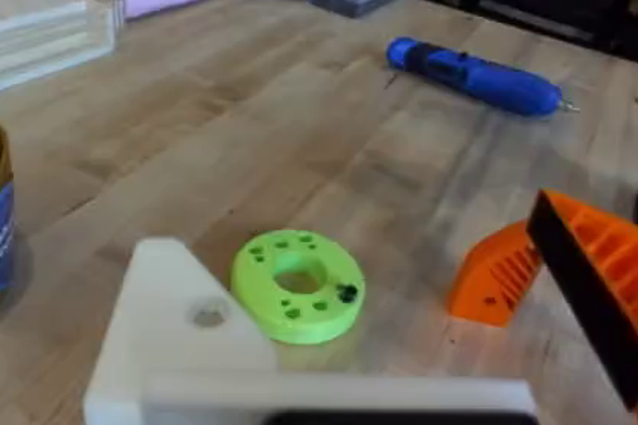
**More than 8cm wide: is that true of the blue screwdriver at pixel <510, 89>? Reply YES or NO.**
NO

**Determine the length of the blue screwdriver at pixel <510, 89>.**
23.9cm

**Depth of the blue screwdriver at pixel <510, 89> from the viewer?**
63.3cm

